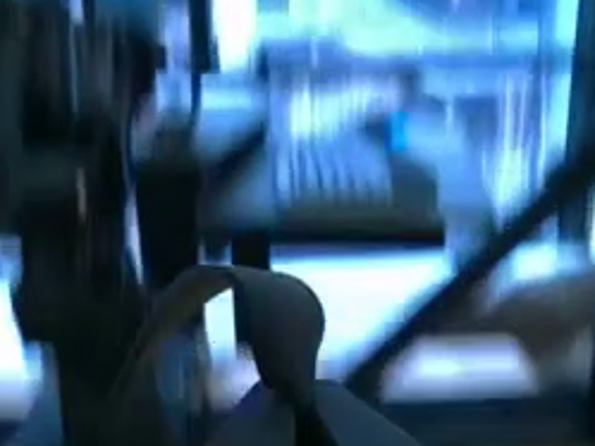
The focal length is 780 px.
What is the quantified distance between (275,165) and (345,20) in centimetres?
203.3

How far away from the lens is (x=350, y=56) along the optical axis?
3.058 m

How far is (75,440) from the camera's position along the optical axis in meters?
0.502

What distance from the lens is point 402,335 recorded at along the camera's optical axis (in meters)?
0.524

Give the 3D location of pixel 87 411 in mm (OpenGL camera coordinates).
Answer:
(-140, -126, -496)

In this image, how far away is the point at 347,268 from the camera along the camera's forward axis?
950 mm

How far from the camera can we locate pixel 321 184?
1.008m

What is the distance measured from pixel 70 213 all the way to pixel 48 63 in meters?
0.076

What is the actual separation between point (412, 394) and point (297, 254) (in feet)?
1.223

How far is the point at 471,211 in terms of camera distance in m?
0.937

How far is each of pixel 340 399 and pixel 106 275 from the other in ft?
1.246

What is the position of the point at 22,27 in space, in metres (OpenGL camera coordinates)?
(-0.136, 0.097, -0.378)

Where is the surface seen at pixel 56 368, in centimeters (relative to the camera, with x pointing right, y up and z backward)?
(-16.0, -9.6, -49.2)

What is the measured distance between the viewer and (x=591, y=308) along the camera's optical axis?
56.5cm

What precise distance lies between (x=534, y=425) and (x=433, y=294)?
0.431 ft

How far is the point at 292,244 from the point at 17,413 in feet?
1.442

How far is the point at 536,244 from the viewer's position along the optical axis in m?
0.517

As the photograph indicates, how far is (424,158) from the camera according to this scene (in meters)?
1.172
